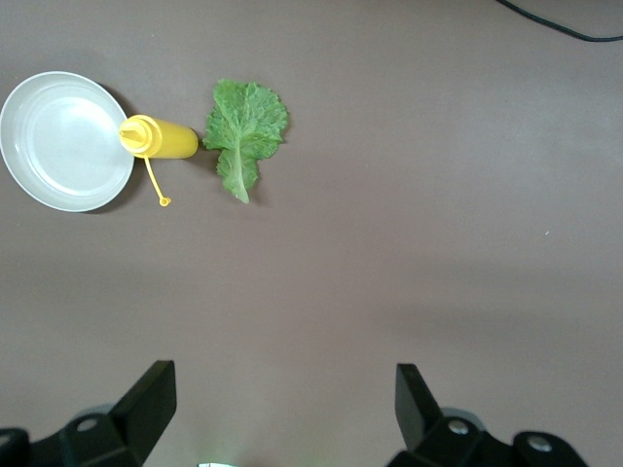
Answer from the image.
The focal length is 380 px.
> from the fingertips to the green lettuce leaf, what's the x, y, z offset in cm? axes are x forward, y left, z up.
[37.3, 8.1, 22.0]
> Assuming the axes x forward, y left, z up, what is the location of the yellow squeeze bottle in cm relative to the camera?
[45.0, 17.7, 11.6]
